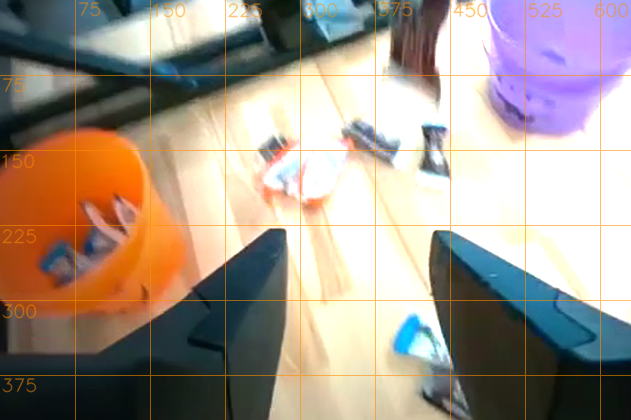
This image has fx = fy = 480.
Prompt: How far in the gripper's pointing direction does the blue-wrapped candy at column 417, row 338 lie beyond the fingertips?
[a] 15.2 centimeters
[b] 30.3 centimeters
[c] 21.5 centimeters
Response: c

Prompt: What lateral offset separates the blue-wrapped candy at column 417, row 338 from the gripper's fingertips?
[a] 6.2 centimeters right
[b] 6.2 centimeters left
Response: a

